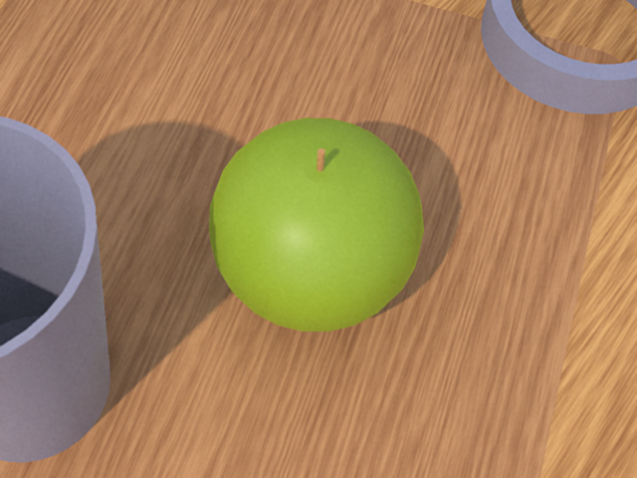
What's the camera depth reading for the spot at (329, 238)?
Maybe 0.317 m.
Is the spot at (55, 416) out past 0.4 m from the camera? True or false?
false
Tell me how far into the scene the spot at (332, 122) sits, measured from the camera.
About 0.342 m from the camera.
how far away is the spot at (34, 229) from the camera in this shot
Roughly 0.321 m.
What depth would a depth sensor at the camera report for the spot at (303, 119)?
0.347 m or so.
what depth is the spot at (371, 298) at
The spot at (371, 298) sits about 0.332 m away.
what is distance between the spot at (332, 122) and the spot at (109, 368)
Looks like 0.127 m.
